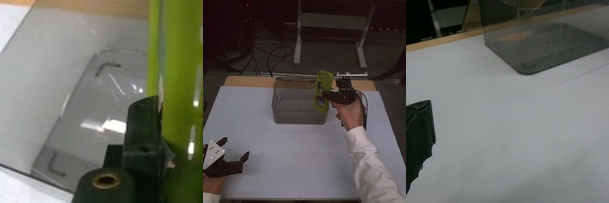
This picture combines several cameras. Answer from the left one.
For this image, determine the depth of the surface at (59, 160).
33.7 cm
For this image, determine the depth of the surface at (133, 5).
30.7 cm
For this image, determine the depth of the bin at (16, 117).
31.9 cm
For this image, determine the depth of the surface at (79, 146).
33.6 cm
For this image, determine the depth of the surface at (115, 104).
34.4 cm
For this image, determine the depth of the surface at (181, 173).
8.4 cm
